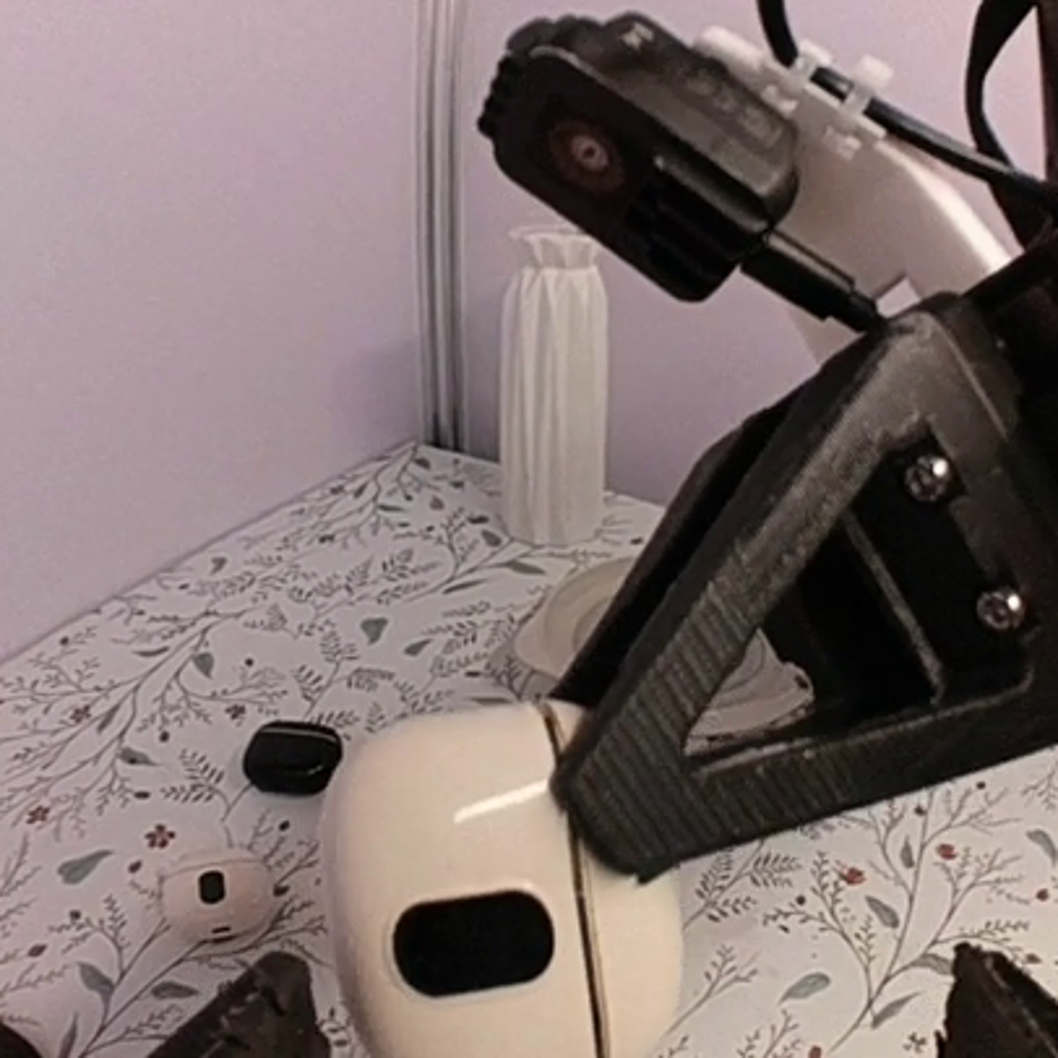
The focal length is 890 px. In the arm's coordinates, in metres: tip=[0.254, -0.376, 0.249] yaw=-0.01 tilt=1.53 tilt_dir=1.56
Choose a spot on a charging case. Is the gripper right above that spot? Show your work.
Charging case: pixel (509, 970)
Spot straight below the gripper: (629, 1029)
Offset right in the image ≈ -0.014 m
Offset up in the image ≈ 0.003 m
Image right, in the arm's axes = (cos(yaw), sin(yaw)) = (cos(-0.01), sin(-0.01)) = (1.000, -0.010)
Image up, in the arm's axes = (-sin(yaw), cos(yaw)) = (0.010, 1.000)
Move = offset right · image right + offset up · image up = -0.014 · (1.000, -0.010) + 0.003 · (0.010, 1.000) = (-0.014, 0.003) m
Goal = tip + move = (0.254, -0.376) + (-0.014, 0.003) = (0.240, -0.373) m
Distance to move = √((-0.014)² + 0.003²) = 0.014 m
Lined up (within 0.02 m)? 0.014 < 0.02, so yes
